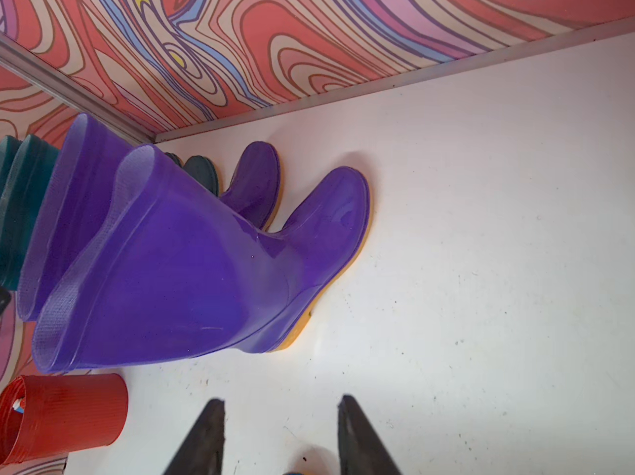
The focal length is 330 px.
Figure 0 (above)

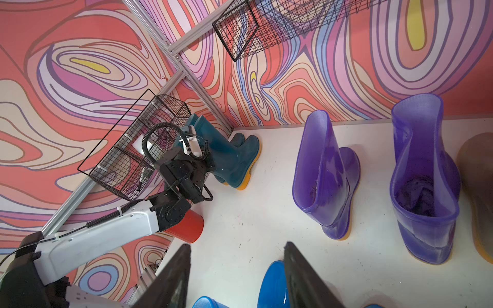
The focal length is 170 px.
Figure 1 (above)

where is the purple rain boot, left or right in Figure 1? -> Right
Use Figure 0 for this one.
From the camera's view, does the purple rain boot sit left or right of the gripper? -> Left
